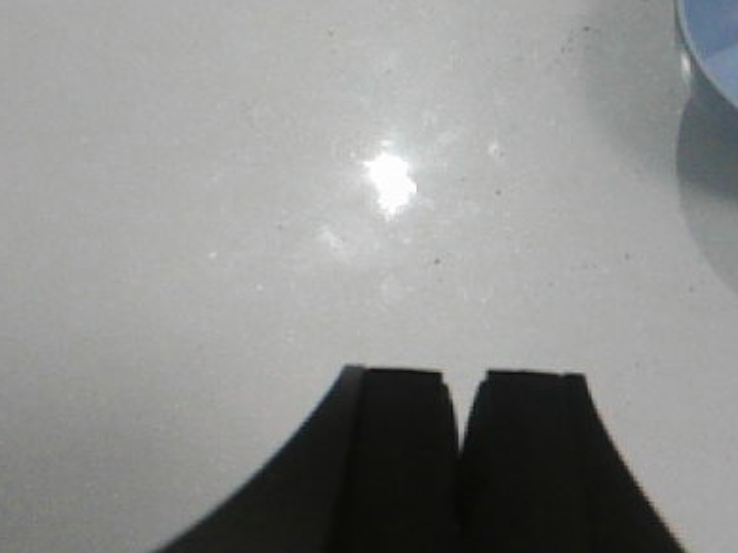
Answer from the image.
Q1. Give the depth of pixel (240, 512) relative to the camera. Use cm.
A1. 8.5 cm.

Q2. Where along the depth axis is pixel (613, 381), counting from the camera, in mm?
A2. The depth is 325 mm.

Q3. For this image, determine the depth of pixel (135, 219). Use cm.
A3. Roughly 37.1 cm.

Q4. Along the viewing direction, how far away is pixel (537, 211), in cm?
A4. 35.6 cm.

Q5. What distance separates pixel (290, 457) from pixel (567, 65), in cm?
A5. Around 32.1 cm, point to point.

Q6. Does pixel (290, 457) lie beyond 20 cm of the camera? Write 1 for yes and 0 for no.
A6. 0

